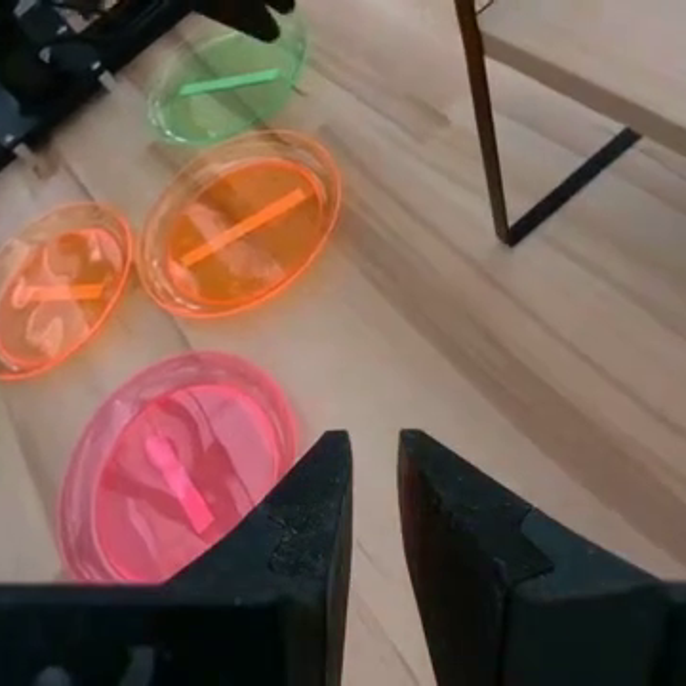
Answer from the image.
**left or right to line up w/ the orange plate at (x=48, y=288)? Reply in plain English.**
Compared with the jaws, the orange plate at (x=48, y=288) is off to the left.

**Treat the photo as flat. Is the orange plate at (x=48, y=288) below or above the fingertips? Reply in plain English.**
The orange plate at (x=48, y=288) appears above the fingertips in the photo.

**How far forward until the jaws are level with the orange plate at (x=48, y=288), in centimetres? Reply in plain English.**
Looking down the gripper's axis, the fingertips are behind the orange plate at (x=48, y=288) by 37.8 cm.

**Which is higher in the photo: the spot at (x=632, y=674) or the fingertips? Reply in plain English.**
The fingertips are higher in the photo.

